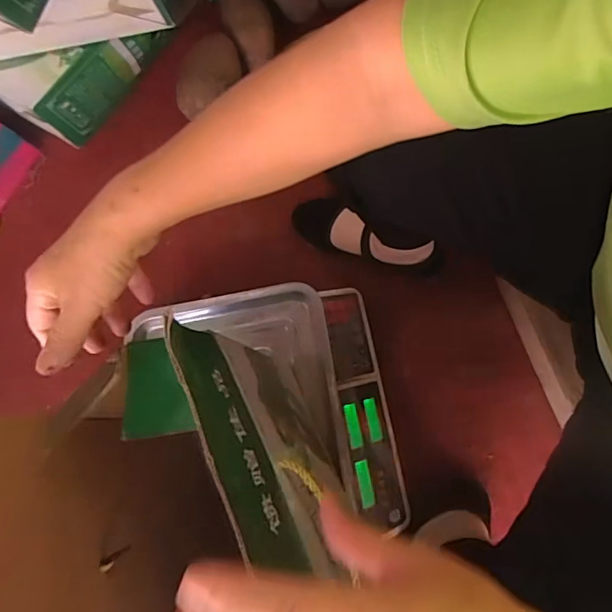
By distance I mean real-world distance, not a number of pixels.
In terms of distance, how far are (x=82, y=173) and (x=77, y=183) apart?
0.020 m

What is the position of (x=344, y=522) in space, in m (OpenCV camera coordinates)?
(0.022, 0.106, 0.263)

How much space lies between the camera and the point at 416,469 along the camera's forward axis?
0.713 m

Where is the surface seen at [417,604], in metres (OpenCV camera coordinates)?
(0.047, 0.119, 0.212)

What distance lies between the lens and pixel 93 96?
2.478ft

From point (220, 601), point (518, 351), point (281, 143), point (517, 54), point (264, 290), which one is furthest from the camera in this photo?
point (518, 351)

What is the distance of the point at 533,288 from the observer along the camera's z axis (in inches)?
17.73

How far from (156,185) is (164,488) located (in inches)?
10.32

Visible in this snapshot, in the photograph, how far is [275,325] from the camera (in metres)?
0.650

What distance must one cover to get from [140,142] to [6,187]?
0.714 feet

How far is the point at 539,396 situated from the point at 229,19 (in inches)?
30.68

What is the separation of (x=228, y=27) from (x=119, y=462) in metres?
0.685

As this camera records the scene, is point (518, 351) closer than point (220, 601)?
No

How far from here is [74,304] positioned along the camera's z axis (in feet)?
1.100

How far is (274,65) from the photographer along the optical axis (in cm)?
25.5

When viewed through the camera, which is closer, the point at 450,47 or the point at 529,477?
the point at 450,47

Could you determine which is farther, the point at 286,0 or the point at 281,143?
the point at 286,0

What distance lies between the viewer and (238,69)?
75.2 cm

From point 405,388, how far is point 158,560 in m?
0.413

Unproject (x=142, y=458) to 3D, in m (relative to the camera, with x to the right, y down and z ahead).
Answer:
(-0.126, 0.115, 0.423)

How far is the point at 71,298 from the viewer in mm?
334

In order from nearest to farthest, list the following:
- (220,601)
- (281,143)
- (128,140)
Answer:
(220,601) → (281,143) → (128,140)

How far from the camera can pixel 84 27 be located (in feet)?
2.088
